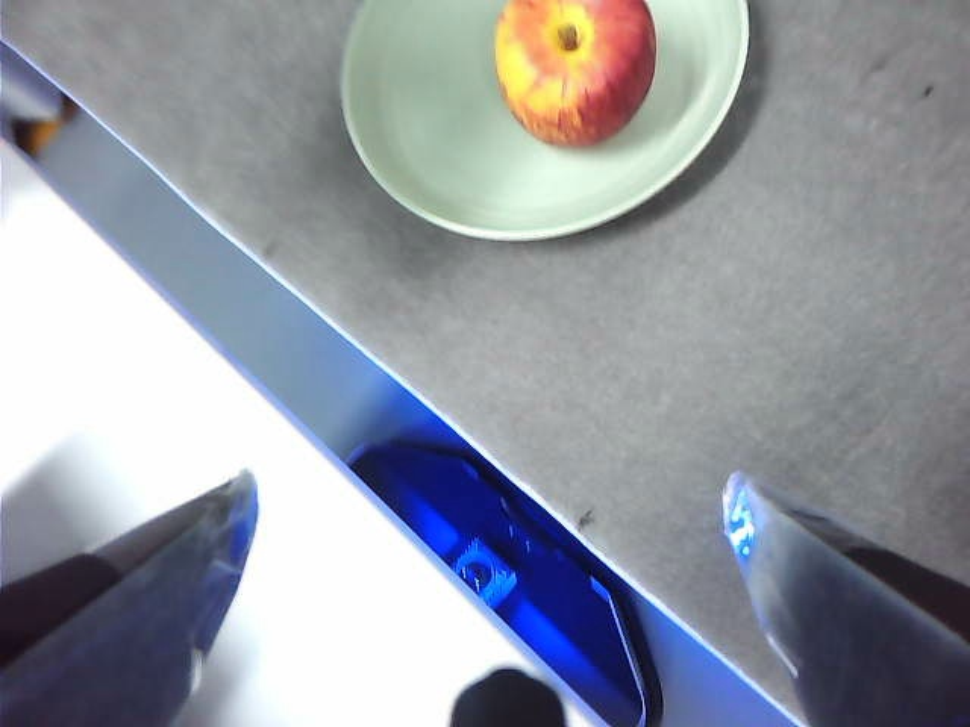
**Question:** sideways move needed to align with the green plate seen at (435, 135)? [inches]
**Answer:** Probably 1.3 inches to the left.

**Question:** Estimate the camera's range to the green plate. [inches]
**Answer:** That's 14.4 inches.

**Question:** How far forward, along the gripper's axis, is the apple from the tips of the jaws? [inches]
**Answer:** Close to 7.6 inches.

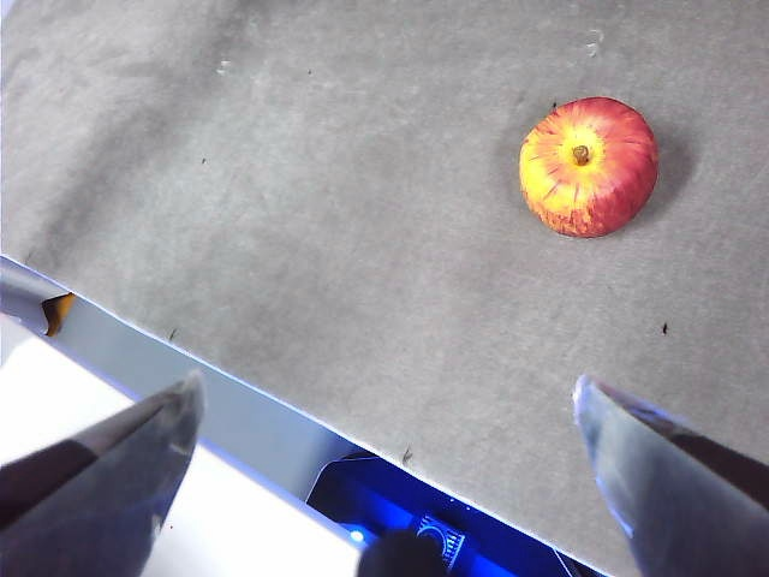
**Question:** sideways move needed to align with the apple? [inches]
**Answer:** Probably 4.0 inches to the right.

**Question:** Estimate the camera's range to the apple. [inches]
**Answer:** That's 11.0 inches.

